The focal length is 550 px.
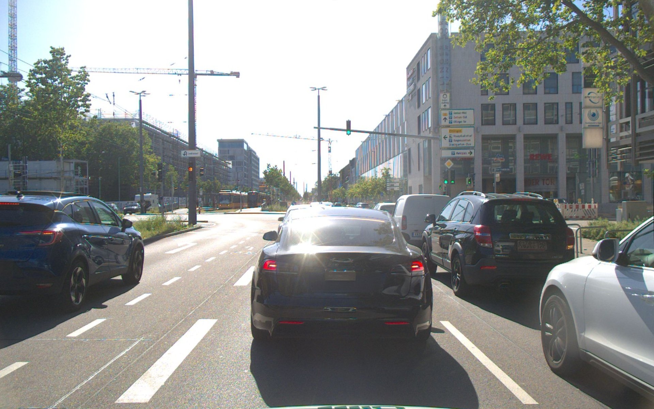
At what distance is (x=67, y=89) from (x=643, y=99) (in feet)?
87.8

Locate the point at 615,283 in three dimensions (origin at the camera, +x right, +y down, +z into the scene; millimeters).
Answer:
(2195, 611, 4267)

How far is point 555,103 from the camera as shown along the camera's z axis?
67.5 m

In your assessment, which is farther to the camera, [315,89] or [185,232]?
[315,89]

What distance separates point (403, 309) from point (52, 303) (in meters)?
4.60

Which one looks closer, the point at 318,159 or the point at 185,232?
the point at 185,232

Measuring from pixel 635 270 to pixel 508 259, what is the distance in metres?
4.34

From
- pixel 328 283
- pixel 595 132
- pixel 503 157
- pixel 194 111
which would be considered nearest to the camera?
pixel 328 283

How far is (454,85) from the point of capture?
6764 centimetres

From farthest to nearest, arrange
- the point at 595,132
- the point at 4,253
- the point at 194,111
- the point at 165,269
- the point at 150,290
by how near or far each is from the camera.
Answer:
the point at 194,111 > the point at 595,132 > the point at 165,269 > the point at 150,290 > the point at 4,253

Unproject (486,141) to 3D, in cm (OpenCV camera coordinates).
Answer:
(1990, -730, 7079)

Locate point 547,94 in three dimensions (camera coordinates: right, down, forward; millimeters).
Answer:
(26372, -12487, 67315)

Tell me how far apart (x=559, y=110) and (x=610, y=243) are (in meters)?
69.1

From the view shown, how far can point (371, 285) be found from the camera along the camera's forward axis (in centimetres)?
530

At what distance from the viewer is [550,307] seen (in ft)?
17.9

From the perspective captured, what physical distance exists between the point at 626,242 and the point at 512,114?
67.2 metres

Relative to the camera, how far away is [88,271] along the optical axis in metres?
7.97

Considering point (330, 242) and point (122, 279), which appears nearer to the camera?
point (330, 242)

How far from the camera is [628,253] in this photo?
158 inches

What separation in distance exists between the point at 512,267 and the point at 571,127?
65.2 meters

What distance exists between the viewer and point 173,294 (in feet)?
29.6

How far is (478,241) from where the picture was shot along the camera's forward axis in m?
8.64

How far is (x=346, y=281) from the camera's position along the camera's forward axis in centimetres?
536
